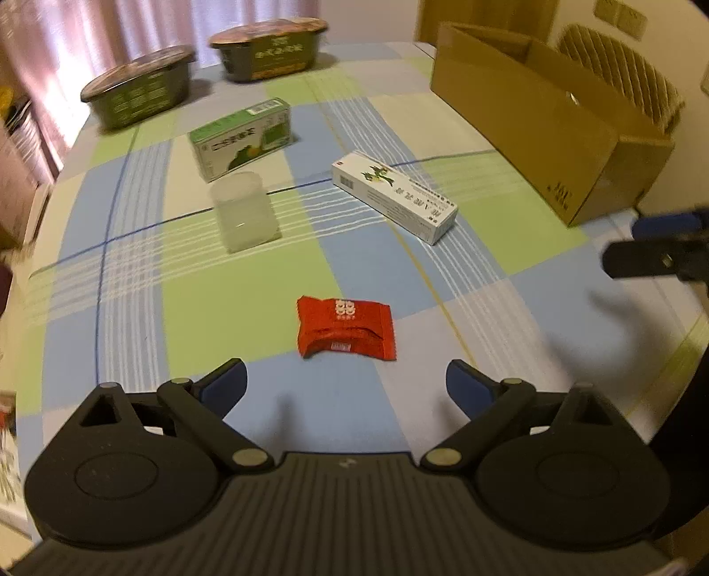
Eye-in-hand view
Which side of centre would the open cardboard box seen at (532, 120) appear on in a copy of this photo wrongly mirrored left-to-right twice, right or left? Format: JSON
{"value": "right"}
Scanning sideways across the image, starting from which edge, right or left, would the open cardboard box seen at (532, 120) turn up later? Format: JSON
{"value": "left"}
